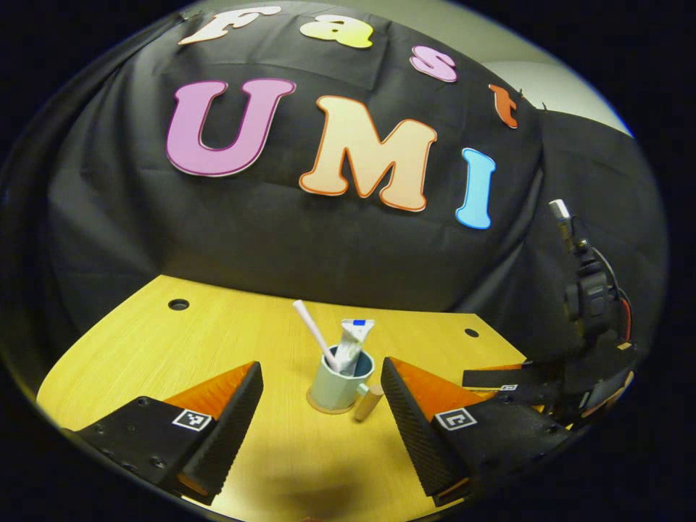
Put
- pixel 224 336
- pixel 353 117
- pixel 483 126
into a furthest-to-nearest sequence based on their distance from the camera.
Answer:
pixel 483 126 > pixel 353 117 > pixel 224 336

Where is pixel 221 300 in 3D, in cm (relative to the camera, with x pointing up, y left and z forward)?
(-11.6, 32.3, 52.5)

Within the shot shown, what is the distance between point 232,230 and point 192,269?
18.0 centimetres

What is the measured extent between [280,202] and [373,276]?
0.360 meters

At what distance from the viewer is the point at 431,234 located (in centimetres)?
68.5

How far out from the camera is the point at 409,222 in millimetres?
648

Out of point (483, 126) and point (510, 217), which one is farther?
point (510, 217)

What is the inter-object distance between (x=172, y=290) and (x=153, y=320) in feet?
0.492

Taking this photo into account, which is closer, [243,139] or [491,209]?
[243,139]

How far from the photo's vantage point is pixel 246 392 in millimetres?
95

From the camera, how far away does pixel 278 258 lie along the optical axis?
594 millimetres

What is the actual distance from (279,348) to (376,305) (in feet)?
1.305

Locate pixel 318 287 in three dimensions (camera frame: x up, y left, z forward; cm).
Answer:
(-8.8, 8.5, 66.7)

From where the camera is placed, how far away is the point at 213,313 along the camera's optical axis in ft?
1.512

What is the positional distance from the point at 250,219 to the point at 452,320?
2.559 feet

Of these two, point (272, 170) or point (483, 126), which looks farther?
point (483, 126)

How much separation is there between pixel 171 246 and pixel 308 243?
0.379 m

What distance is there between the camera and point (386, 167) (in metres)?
0.563

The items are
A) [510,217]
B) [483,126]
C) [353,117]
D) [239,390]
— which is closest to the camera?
[239,390]

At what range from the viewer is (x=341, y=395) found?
282 mm

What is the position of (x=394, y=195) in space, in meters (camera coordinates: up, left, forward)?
(0.202, -0.130, 0.603)

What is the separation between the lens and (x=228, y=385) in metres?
0.095

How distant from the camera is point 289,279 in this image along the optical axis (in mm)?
632
